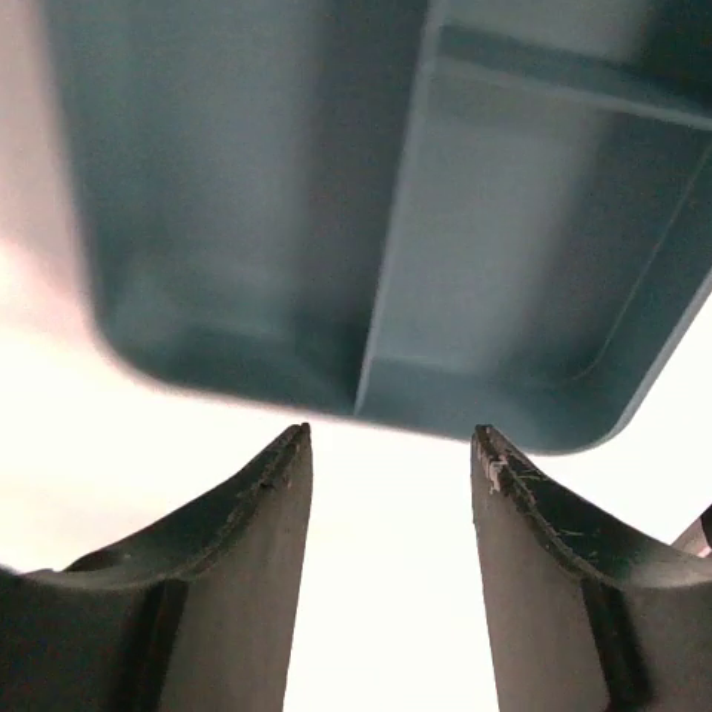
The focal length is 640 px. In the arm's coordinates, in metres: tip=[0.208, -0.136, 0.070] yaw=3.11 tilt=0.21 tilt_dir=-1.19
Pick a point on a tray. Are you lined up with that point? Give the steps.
Tray: pixel (424, 196)
Going straight down, the gripper lands at: (407, 290)
Gap right in the image ≈ 0.005 m
Gap up in the image ≈ 0.032 m
Image right, in the arm's axes = (cos(yaw), sin(yaw)) = (cos(3.11), sin(3.11)) = (-1.000, 0.032)
Image up, in the arm's axes = (-sin(yaw), cos(yaw)) = (-0.032, -1.000)
Move = gap right × image right + gap up × image up = 0.005 × (-1.000, 0.032) + 0.032 × (-0.032, -1.000) = (-0.006, -0.032) m
Goal = tip + move = (0.208, -0.136) + (-0.006, -0.032) = (0.202, -0.168) m
Distance to move = √((-0.006)² + (-0.032)²) = 0.033 m
Lined up (within 0.02 m)? 0.033 ≥ 0.02, so no
